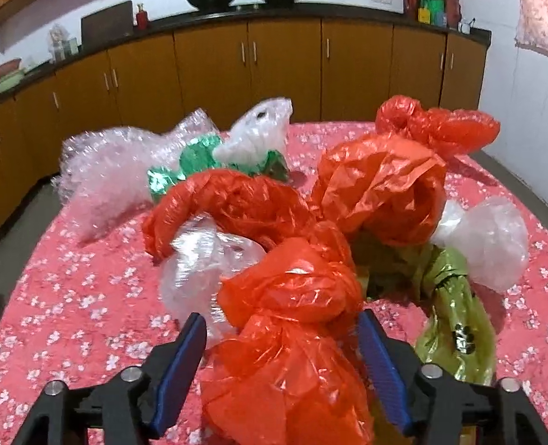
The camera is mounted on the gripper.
Please report the distance between the lens and the spot at pixel (351, 63). Roughly is fine.
137cm

Which has the larger depth value, the spot at pixel (190, 178) or the spot at pixel (326, 55)?
the spot at pixel (326, 55)

From the camera, how far is the spot at pixel (401, 389)? Roughly is fine.
6cm

Is distance camera to the spot at pixel (108, 342) smaller than 8cm? (yes/no)
no

Depth reading at the spot at pixel (408, 26)? Roughly is fine.
122cm

Check whether the distance from the camera to the spot at pixel (174, 202) is below 10cm. (yes/no)
no

I'm wondering how far the spot at pixel (408, 26) is from the spot at pixel (351, 63). Roughly is fine.
45cm

